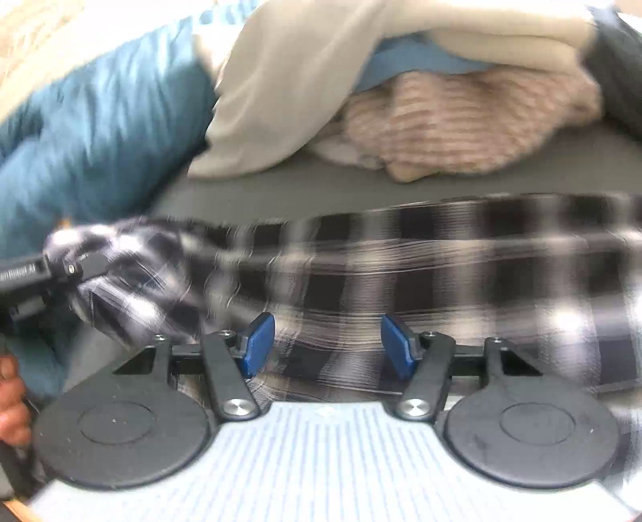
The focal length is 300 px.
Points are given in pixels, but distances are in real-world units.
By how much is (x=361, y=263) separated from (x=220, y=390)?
0.12 metres

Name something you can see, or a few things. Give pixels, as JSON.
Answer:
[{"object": "pinkish knit", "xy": [461, 129]}]

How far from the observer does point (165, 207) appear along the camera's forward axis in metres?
0.36

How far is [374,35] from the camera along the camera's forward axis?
0.13m

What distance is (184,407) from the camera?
55 millimetres

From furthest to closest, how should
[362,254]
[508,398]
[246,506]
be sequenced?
1. [362,254]
2. [508,398]
3. [246,506]

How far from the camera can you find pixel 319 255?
0.627 ft

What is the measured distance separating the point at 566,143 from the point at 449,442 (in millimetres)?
228

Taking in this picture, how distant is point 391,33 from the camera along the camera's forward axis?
13.3cm

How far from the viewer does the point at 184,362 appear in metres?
0.08

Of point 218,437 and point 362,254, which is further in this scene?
point 362,254

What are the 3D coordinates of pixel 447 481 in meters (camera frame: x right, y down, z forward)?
(0.020, 0.037, 0.038)

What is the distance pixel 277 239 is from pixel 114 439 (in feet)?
0.61

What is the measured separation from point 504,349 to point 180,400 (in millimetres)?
93

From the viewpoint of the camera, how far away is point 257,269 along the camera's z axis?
0.21 m

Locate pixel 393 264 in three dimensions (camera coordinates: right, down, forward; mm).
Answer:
(36, -1, 163)

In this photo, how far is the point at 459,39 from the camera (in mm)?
127

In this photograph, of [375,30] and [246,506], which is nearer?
[246,506]
